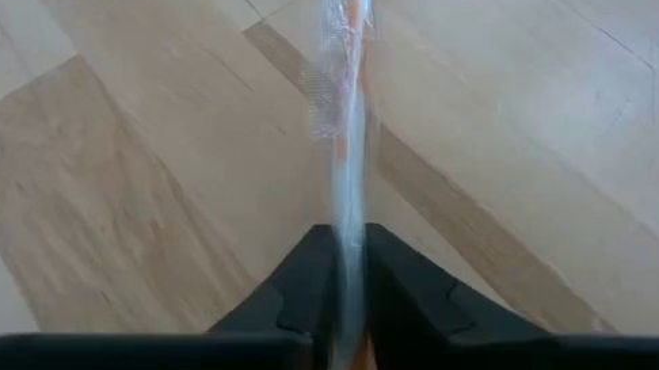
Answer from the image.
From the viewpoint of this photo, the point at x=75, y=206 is 112 mm away.
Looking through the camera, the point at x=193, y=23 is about 134 mm away.
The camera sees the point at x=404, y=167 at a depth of 121 mm.
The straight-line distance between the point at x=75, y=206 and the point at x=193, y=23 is 65 mm.
